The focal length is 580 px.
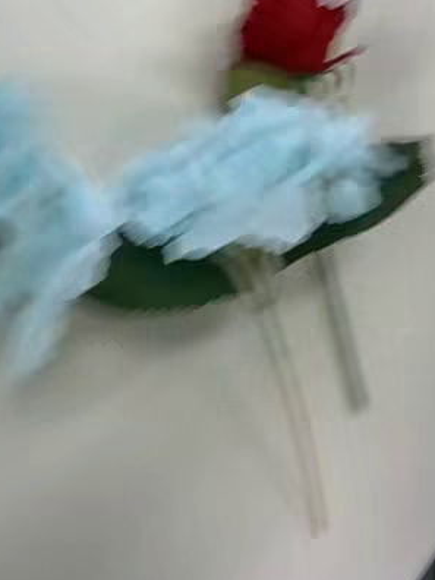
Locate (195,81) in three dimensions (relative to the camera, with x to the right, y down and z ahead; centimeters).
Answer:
(-1.5, -14.0, 37.2)

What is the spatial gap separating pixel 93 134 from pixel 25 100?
1.67 inches

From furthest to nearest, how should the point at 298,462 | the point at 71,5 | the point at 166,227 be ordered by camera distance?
the point at 298,462
the point at 71,5
the point at 166,227

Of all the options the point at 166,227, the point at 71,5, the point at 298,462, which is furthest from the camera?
the point at 298,462

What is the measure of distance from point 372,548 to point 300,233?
0.303 m

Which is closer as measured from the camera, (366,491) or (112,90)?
(112,90)

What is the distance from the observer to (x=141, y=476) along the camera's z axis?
324 millimetres

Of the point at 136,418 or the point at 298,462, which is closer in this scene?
the point at 136,418

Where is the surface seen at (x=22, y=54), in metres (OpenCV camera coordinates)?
(-0.105, -0.127, 0.294)

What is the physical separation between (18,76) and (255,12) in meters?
0.163

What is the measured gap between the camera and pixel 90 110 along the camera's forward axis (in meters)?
0.319

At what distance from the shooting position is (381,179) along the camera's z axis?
32.4 centimetres

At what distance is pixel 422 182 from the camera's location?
319mm

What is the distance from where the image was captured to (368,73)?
504 millimetres

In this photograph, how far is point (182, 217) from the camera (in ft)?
0.823

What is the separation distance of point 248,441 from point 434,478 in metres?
0.218

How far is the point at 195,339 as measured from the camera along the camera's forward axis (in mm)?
355

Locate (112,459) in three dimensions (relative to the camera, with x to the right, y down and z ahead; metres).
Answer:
(-0.056, 0.090, 0.313)

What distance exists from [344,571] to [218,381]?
6.95 inches

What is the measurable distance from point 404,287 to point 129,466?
29.6 centimetres

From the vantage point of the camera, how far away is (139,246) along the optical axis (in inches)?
10.86

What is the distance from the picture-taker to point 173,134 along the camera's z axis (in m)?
0.357

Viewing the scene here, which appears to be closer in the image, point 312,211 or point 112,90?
point 312,211
